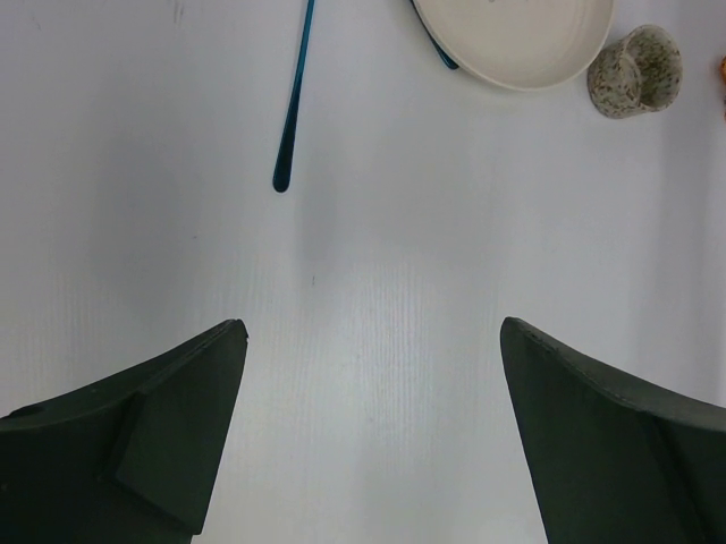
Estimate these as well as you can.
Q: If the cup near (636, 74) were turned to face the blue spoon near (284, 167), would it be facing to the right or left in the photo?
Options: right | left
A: left
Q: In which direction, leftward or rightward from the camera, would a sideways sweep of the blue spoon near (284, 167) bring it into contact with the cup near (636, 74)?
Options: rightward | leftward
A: rightward
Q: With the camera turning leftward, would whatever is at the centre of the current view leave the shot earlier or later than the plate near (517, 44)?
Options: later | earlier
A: later
